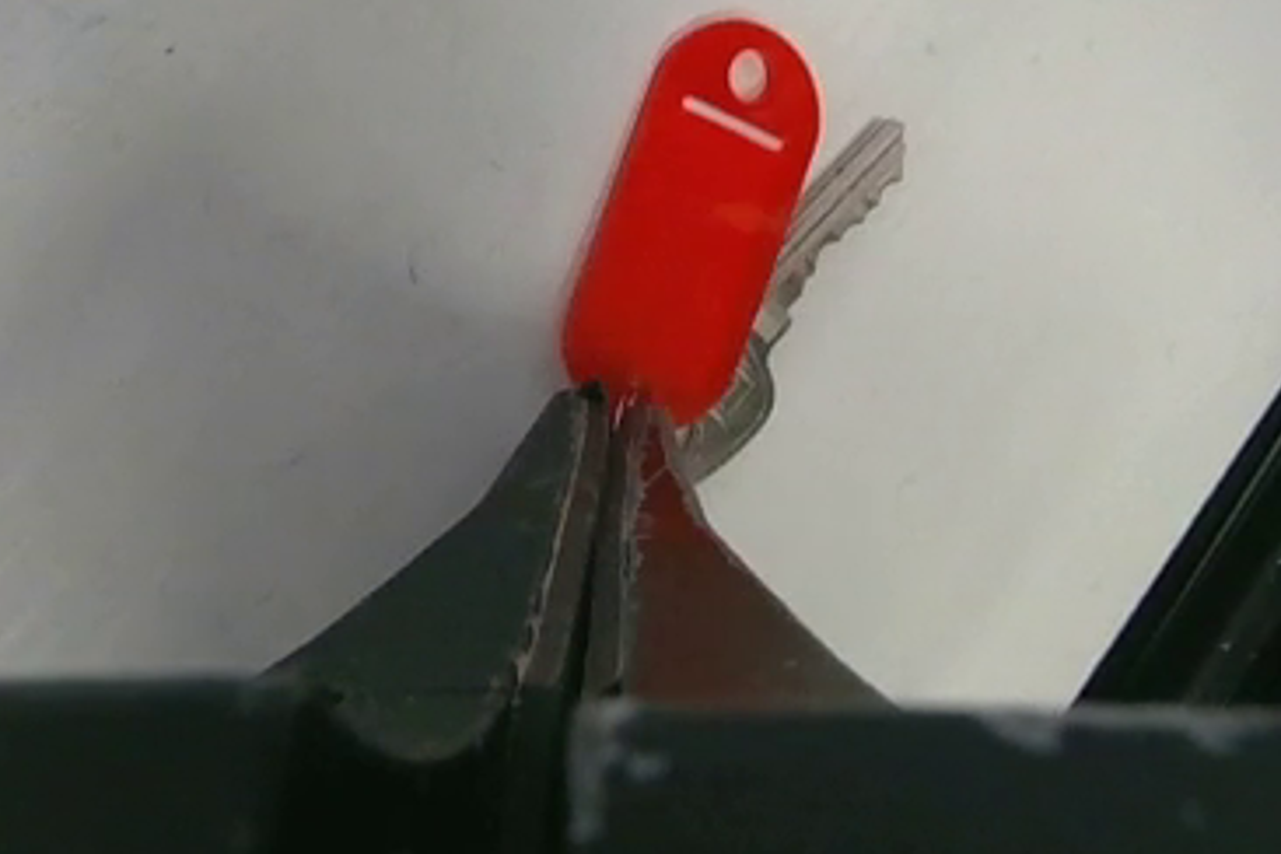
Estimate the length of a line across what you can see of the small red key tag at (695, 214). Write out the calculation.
Real size ≈ 2.0 cm
Edge pixels: (615, 184), (782, 247)
Apparent size = √((782 − 615)² + (247 − 184)²) = 178 px
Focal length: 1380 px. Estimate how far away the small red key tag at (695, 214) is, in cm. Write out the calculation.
Depth = focal length × real size ÷ apparent size = 1380 × 2.0 ÷ 178 = 15.5 cm
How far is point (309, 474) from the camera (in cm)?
14.1
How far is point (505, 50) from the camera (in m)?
0.145
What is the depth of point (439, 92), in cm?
14.2
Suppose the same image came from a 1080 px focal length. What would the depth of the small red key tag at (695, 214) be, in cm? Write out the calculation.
Depth = focal length × real size ÷ apparent size = 1080 × 2.0 ÷ 178 = 12.1 cm
